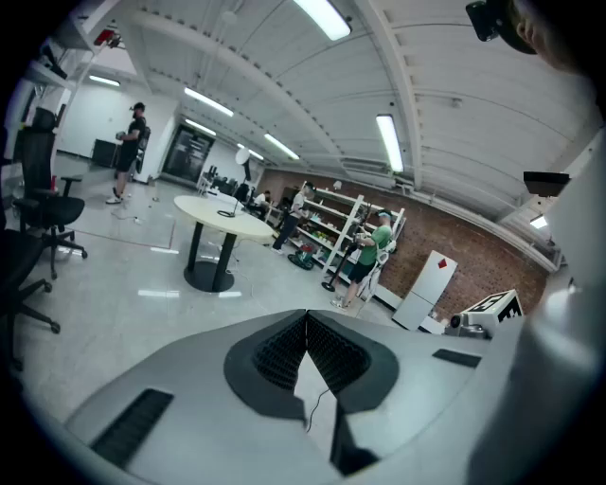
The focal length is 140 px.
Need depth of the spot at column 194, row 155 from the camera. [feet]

13.5

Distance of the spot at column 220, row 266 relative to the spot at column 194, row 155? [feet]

18.5

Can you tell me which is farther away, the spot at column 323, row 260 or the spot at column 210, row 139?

spot at column 210, row 139

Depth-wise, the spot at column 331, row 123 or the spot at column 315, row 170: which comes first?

spot at column 331, row 123

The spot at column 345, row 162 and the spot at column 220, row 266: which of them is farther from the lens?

spot at column 345, row 162

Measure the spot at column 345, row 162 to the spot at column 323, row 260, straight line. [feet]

7.9

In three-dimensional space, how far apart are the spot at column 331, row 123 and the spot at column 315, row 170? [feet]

8.3

